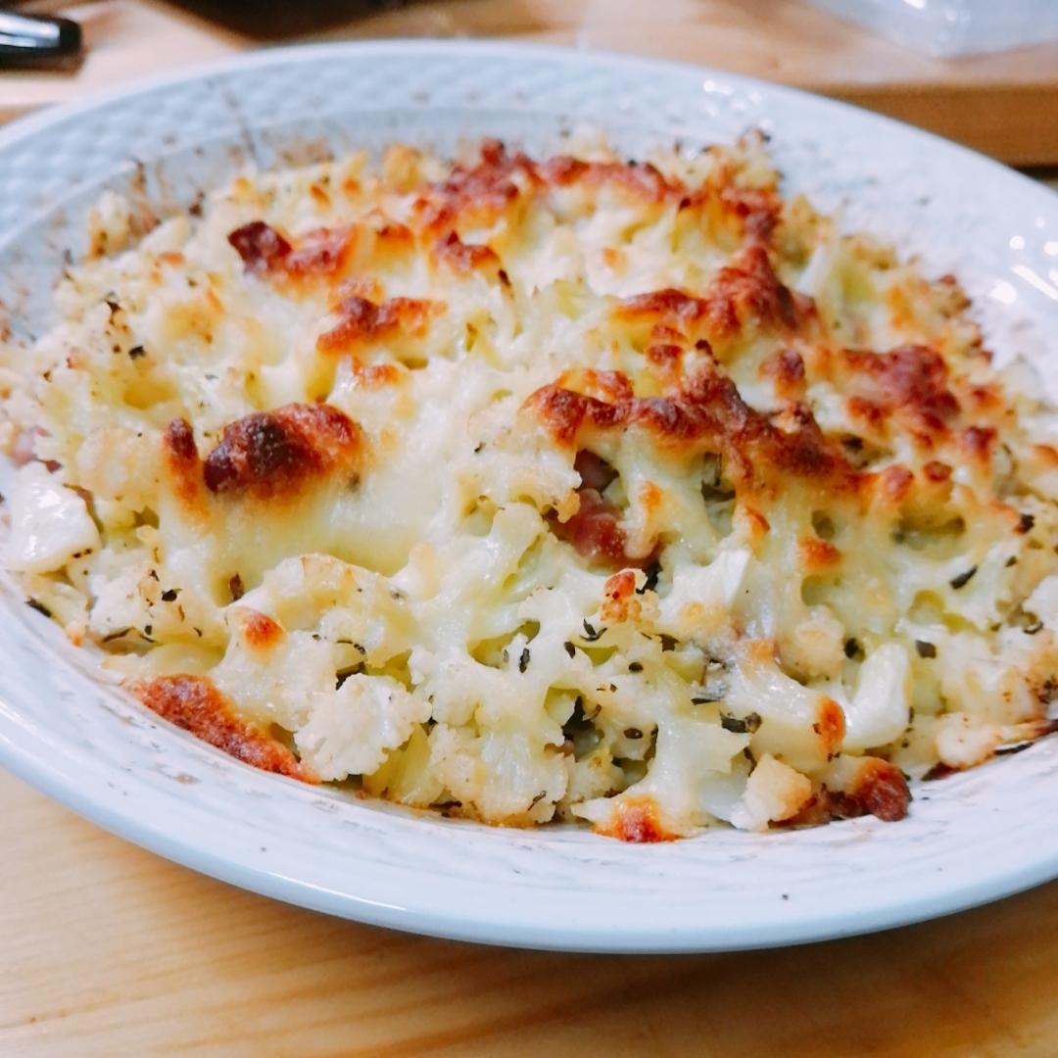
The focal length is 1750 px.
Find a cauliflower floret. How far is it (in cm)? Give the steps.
Location: (358, 726)
Endpoints: (302, 756), (421, 697)
Size in the image = √((421 − 302)² + (756 − 697)²) = 133 px
Physical size ≈ 2.7 cm
Distance from the camera = focal length × physical size ÷ size in the image = 1750 × 2.7 ÷ 133 = 35.5 cm
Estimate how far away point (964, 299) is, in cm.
51.6
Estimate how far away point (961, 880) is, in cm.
32.1
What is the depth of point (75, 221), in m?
0.486
